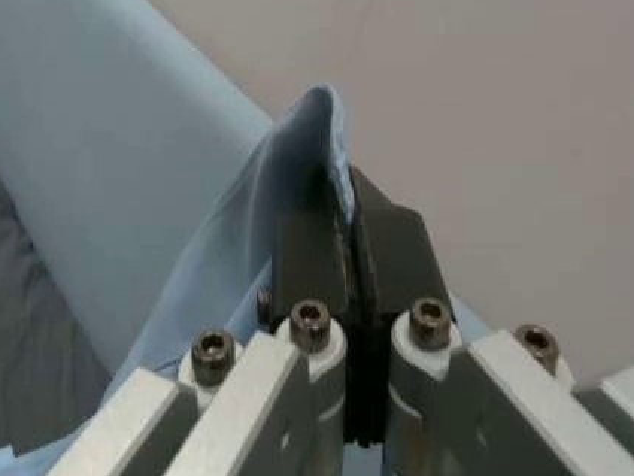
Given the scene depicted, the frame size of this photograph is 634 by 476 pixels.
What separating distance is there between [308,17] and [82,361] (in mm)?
503

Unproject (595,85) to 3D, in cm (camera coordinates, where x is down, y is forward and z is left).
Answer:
(-13.0, 55.8, -31.7)

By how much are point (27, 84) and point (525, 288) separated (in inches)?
34.40

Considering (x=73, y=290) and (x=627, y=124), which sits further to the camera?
(x=73, y=290)

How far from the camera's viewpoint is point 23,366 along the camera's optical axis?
611 millimetres

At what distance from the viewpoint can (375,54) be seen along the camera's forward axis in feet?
2.188

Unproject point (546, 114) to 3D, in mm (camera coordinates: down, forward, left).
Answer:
(-111, 583, -273)

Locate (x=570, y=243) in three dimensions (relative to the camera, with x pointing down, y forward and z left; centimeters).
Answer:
(0.5, 59.6, -30.4)

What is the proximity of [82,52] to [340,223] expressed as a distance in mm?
816

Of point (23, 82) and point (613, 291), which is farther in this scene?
point (23, 82)

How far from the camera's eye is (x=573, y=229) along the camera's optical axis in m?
0.591

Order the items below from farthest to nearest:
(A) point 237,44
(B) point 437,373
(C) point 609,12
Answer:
(A) point 237,44, (C) point 609,12, (B) point 437,373

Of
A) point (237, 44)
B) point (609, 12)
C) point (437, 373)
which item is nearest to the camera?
point (437, 373)

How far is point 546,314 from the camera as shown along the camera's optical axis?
0.611 m

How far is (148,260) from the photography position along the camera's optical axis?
0.728 meters

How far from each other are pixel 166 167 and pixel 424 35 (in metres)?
0.396

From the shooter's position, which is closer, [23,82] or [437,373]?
[437,373]

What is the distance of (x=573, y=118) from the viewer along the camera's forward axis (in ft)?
1.873

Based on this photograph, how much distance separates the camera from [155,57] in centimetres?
72.7

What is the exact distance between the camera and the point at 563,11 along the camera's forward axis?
0.565 m

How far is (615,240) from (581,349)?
0.348 ft

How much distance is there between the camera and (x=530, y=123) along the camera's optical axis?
1.943 feet

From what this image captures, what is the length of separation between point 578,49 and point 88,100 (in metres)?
0.720
